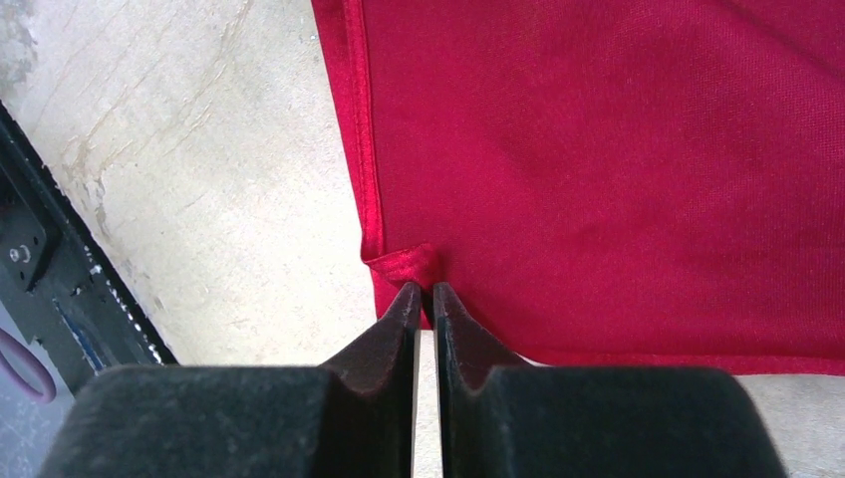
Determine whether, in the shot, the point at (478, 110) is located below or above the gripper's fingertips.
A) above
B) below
A
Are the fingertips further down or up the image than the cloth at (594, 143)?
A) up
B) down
B
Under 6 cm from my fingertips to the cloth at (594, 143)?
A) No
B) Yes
A
